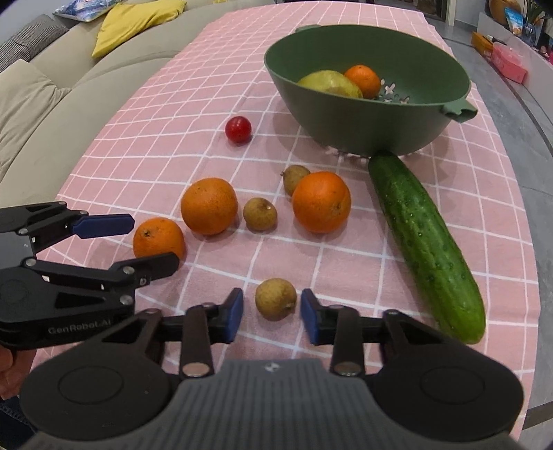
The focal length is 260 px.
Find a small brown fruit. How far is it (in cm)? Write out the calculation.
Pixel: (292, 174)
Endpoints: (284, 187), (302, 165)
Span in the image = √((302 - 284)² + (187 - 165)²) = 28 px
Physical span ≈ 2.2 cm
Depth = focal length · physical span / span in the image = 260 · 2.2 / 28 = 20.4 cm
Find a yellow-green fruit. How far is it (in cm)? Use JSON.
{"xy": [275, 294], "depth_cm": 14.3}
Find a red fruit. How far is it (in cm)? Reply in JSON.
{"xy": [238, 127], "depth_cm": 24.6}
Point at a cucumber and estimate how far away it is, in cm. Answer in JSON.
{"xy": [444, 280], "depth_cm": 12.8}
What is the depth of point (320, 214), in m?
0.167
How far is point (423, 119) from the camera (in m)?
0.149
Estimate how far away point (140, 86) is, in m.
0.438
